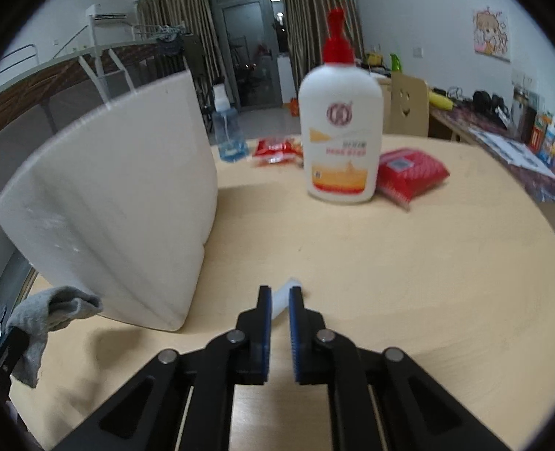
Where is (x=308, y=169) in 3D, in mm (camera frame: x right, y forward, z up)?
(33, 233, 60)

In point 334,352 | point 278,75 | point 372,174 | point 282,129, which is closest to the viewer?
point 334,352

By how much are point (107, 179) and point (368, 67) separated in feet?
8.811

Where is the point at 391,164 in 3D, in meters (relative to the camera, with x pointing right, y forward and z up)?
(0.131, 0.230, 0.072)

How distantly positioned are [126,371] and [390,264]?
25.0 cm

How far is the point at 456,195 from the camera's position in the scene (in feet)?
0.764

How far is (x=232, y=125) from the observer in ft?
1.071

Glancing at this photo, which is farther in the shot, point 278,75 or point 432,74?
point 278,75

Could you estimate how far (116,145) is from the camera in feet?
0.304

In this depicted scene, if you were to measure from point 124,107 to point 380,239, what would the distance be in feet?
0.754

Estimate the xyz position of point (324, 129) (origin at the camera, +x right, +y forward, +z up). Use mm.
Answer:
(43, 188, 87)

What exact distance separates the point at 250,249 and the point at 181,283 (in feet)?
0.248

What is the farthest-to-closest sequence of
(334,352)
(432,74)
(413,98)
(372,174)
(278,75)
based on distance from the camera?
(278,75) > (432,74) > (413,98) > (372,174) > (334,352)

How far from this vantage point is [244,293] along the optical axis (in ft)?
0.583

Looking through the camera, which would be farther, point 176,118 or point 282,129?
point 282,129

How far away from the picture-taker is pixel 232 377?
0.205ft

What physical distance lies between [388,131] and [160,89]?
5.111 ft

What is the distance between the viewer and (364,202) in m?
0.241

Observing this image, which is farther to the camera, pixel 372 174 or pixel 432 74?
pixel 432 74

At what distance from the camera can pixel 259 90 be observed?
3159mm

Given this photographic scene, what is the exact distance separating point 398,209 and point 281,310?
17.2cm

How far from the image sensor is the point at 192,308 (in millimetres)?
171

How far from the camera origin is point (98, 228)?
83mm
